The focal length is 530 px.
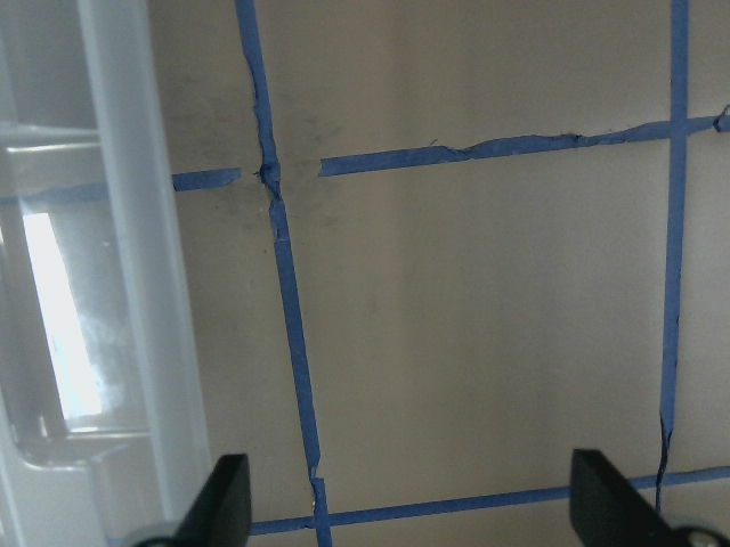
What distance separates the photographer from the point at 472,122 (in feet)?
1.002

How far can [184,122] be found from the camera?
29.9 centimetres

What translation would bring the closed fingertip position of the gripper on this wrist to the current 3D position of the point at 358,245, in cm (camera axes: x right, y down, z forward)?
(-1.9, -7.5, 16.1)

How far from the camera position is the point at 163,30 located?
0.287 metres

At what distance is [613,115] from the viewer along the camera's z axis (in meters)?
0.307

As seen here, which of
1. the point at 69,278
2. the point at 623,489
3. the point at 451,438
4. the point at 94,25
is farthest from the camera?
the point at 451,438

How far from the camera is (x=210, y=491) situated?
0.123m

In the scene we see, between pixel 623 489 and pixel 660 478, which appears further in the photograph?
pixel 660 478

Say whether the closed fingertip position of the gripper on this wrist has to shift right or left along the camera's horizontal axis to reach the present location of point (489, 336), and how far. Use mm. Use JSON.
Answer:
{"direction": "right", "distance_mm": 65}

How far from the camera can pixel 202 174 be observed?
12.08 inches

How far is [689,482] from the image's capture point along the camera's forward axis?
0.373m

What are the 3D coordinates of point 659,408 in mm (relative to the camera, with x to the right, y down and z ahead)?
(195, 94, 357)

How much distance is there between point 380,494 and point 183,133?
0.267m

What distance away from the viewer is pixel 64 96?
0.963 feet

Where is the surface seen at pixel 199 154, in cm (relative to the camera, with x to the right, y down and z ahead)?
(-10.0, -6.7, 30.4)

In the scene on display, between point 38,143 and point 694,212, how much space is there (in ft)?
1.282

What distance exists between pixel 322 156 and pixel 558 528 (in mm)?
309

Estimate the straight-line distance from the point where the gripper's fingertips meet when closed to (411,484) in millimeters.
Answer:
224

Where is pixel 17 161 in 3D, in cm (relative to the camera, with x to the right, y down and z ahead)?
(-20.3, -6.2, 30.1)

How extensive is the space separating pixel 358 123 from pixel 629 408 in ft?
0.852

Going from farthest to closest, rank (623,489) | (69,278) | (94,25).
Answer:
(69,278) → (94,25) → (623,489)

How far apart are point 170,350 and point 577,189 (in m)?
0.270

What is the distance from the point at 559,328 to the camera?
0.340 m

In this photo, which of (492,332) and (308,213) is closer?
(308,213)

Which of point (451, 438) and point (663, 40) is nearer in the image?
point (663, 40)

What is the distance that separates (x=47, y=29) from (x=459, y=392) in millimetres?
322

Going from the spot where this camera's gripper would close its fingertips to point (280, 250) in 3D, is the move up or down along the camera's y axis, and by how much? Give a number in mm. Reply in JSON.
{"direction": "up", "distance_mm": 72}
